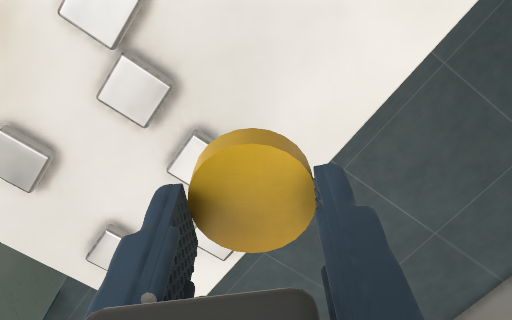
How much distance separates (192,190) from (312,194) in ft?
0.14

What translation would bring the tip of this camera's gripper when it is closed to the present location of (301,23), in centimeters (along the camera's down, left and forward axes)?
(-9.6, -2.7, 8.5)

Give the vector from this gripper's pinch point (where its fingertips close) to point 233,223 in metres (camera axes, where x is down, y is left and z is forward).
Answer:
(0.007, 0.007, 0.002)

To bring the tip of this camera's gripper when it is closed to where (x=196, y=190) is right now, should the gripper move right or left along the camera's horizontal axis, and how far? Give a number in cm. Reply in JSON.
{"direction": "left", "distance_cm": 2.1}

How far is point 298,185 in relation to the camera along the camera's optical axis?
0.499ft

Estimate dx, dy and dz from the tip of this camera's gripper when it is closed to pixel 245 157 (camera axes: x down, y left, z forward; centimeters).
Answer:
(-1.8, 0.3, -1.0)

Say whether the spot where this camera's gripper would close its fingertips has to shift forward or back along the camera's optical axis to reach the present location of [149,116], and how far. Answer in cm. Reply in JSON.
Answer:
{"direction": "forward", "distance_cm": 10.0}

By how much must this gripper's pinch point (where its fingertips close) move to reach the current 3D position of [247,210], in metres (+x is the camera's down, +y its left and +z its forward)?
(0.002, 0.002, 0.000)

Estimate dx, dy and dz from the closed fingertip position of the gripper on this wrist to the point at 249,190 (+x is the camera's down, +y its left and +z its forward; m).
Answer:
(-0.006, 0.001, -0.004)

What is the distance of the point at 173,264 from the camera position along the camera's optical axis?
12.6 centimetres

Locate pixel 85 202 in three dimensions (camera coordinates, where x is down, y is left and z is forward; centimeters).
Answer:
(3.0, 12.2, 29.8)

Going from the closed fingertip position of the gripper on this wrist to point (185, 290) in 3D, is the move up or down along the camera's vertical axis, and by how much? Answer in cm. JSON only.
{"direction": "down", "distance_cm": 2.5}

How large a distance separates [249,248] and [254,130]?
0.155 feet

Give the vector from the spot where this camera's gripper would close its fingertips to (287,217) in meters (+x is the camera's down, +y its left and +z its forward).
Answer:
(0.005, -0.013, 0.001)

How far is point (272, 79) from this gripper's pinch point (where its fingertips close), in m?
0.12

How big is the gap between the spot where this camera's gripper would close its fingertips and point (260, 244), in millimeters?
18

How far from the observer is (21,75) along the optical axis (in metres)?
0.26

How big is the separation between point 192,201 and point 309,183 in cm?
4.4

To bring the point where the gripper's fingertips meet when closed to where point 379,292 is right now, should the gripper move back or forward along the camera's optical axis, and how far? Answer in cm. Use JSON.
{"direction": "back", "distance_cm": 6.6}

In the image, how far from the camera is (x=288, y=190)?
0.15m
